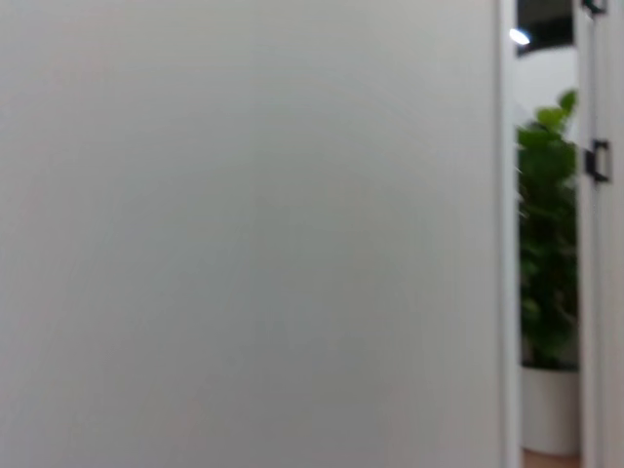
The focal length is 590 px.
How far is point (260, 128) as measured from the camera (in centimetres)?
60.7

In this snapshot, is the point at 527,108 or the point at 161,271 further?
the point at 527,108

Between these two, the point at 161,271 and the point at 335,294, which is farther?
the point at 335,294

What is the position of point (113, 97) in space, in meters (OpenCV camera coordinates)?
(-0.168, -0.114, 0.488)

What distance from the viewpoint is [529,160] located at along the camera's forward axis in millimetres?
2412

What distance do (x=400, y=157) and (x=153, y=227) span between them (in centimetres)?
37.2

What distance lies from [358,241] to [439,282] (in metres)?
0.185

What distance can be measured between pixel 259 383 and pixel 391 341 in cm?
21.9

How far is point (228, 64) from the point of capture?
0.571 metres

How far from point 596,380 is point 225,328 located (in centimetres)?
136.8

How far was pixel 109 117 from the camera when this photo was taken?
0.487m

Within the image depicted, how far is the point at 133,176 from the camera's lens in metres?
0.506

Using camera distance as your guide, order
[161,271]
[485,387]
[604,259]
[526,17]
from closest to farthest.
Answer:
1. [161,271]
2. [485,387]
3. [604,259]
4. [526,17]

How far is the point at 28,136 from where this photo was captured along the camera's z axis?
44.3 cm

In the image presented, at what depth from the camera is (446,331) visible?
33.62 inches

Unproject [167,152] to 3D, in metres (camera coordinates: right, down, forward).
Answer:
(-0.135, -0.074, 0.530)

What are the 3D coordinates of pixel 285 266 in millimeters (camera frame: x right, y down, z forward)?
(-36, 34, 635)

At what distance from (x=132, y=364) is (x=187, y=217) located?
0.138 m

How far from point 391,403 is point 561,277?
6.592 ft

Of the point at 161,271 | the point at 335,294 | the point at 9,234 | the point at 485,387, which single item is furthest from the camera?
the point at 485,387

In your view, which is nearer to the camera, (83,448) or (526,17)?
(83,448)

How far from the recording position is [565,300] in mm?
2551

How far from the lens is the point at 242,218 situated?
592 mm
